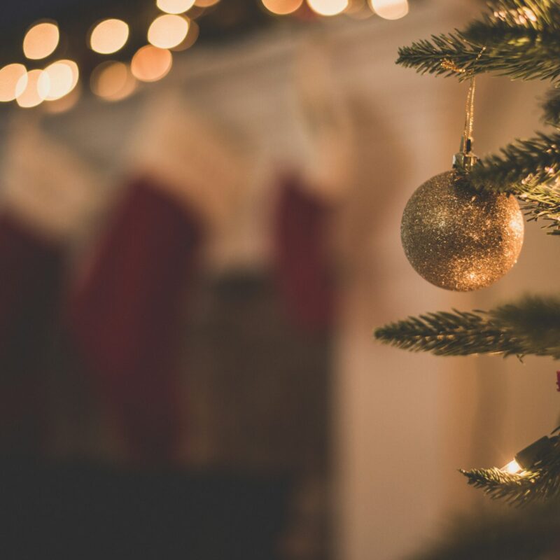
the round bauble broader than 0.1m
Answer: no
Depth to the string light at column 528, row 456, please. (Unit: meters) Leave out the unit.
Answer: 0.432
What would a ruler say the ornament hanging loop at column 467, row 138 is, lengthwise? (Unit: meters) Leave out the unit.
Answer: 0.063
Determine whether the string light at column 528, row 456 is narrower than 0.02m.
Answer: yes
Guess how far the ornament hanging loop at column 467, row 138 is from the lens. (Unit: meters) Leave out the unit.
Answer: 0.457
